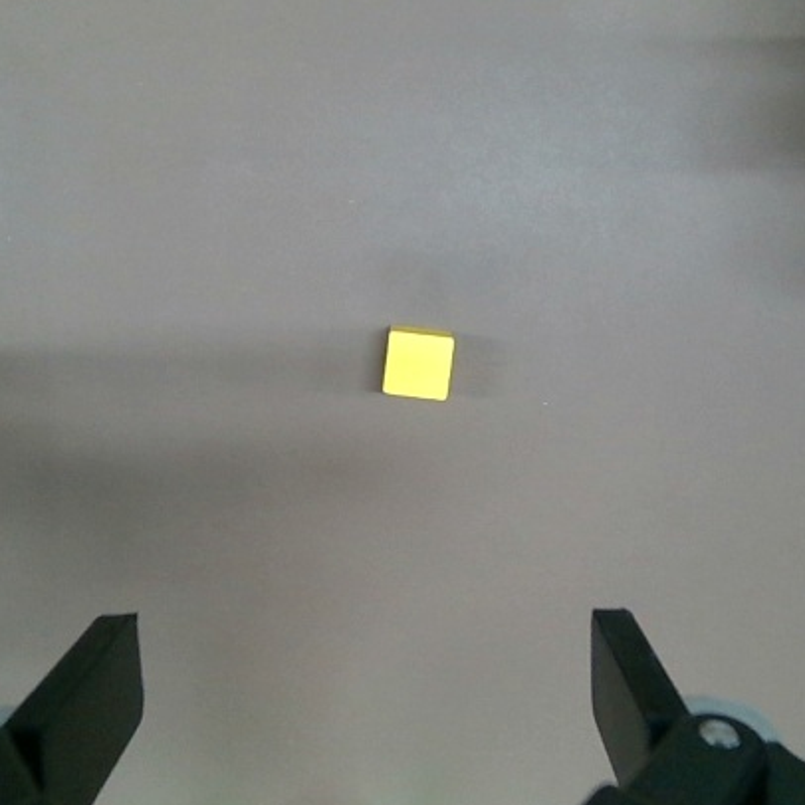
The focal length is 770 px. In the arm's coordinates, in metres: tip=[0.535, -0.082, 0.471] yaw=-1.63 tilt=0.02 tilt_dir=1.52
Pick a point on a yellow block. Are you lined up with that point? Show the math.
Yellow block: at (419, 353)
Spot straight below the gripper: (410, 359)
Gap right in the picture ≈ 0.006 m
Gap up in the picture ≈ 0.004 m
Picture right, in the arm's axes = (cos(yaw), sin(yaw)) = (cos(-1.63), sin(-1.63)) = (-0.059, -0.998)
Picture up, in the arm's axes = (-sin(yaw), cos(yaw)) = (0.998, -0.059)
Move = gap right × picture right + gap up × picture up = 0.006 × (-0.059, -0.998) + 0.004 × (0.998, -0.059) = (0.004, -0.006) m
New position = tip + move = (0.535, -0.082) + (0.004, -0.006) = (0.539, -0.088) m
Length of the move = √(0.004² + (-0.006)²) = 0.007 m
Lined up (within 0.02 m)? 0.007 < 0.02, so yes
